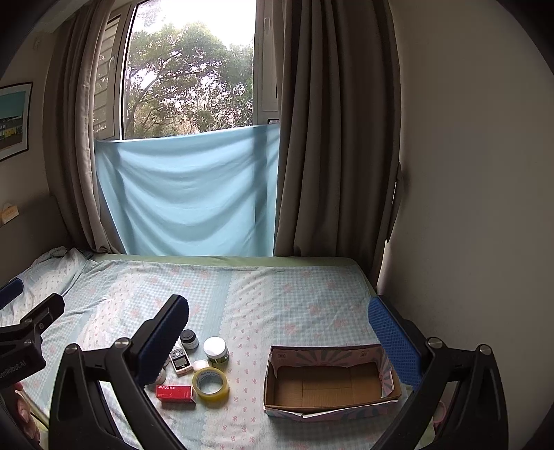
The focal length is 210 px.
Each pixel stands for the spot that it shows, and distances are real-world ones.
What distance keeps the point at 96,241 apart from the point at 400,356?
1424 millimetres

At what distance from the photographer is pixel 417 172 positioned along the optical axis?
0.689 meters

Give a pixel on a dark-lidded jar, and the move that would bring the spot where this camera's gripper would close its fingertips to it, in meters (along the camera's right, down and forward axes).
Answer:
(189, 338), offset (-0.269, 0.273, 0.422)

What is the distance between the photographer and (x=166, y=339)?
8.1cm

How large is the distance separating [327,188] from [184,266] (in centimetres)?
74.6

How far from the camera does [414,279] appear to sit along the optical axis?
0.729 metres

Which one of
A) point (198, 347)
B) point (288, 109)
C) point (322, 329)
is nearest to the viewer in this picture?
point (198, 347)

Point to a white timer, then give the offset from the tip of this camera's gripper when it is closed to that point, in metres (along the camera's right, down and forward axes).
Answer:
(181, 362), offset (-0.283, 0.332, 0.368)

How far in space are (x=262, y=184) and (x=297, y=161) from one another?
0.303m

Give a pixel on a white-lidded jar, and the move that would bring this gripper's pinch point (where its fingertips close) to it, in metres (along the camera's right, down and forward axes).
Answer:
(215, 350), offset (-0.174, 0.284, 0.388)

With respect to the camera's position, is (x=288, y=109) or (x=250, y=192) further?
(x=250, y=192)

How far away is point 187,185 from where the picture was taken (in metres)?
1.077

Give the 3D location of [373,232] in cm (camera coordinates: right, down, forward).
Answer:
(46.1, -2.2, 94.8)

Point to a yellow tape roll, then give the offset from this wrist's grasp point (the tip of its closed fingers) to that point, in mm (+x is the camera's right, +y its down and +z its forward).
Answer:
(210, 384), offset (-185, 371, 330)

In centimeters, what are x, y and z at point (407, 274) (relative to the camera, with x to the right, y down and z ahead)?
(56.2, 16.5, 78.9)

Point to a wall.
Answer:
(467, 208)

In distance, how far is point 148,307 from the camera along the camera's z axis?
2.259 ft

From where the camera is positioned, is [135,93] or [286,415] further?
[135,93]

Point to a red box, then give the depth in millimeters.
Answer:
(175, 394), 384 millimeters

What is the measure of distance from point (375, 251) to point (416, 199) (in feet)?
1.136

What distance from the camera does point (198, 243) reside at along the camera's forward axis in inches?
48.33

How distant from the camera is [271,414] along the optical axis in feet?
1.230

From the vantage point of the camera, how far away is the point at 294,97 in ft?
2.376
